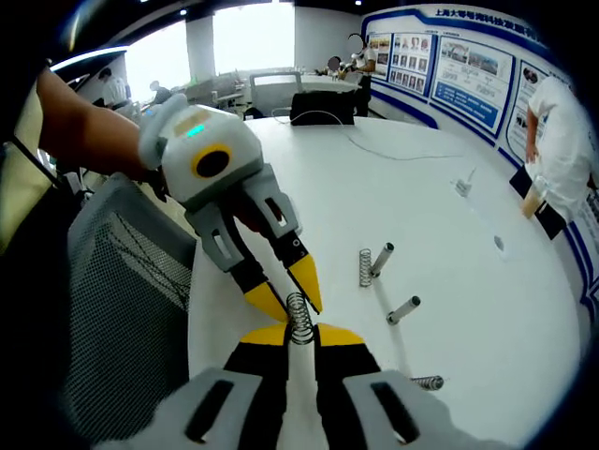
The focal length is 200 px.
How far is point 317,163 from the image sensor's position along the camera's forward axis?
42.6 cm

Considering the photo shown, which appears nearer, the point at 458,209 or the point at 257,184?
the point at 257,184

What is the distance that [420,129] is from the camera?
71.1cm

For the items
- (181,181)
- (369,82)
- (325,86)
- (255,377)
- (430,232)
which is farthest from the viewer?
(369,82)

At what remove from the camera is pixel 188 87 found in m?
2.79

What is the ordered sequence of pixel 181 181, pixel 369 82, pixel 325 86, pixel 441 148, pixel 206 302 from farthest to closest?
pixel 369 82 > pixel 325 86 > pixel 441 148 > pixel 206 302 > pixel 181 181

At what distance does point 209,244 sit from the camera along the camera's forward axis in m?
0.14

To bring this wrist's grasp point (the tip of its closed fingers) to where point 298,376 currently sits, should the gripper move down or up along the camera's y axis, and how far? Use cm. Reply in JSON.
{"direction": "down", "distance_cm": 8.7}

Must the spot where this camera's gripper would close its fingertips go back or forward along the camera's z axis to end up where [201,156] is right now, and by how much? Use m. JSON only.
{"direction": "back", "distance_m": 0.024}

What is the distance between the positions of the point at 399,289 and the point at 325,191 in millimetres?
214

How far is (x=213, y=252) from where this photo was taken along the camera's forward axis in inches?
5.67

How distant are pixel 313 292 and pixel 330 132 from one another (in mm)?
552

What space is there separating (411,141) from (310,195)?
1.680ft

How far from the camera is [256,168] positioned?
15.5 centimetres

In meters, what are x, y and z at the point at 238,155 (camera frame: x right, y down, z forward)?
(-0.045, -0.053, 0.124)

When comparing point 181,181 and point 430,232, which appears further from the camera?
point 430,232

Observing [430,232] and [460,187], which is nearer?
[430,232]

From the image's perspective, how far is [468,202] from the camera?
0.37 meters

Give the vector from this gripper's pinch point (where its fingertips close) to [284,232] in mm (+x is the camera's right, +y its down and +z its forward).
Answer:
(-19, -61, 27)

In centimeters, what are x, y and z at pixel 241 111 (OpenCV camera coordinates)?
(-124.1, -244.6, 334.1)

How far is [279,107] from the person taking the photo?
1506 mm

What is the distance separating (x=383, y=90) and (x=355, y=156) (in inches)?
152.32

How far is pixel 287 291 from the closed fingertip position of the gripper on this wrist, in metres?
0.11

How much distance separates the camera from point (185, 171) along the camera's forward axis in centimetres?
10.3

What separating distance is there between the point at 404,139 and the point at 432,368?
0.69m

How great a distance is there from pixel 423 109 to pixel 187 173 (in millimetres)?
3303

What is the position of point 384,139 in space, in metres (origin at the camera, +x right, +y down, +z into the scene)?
(0.266, -0.303, 0.559)
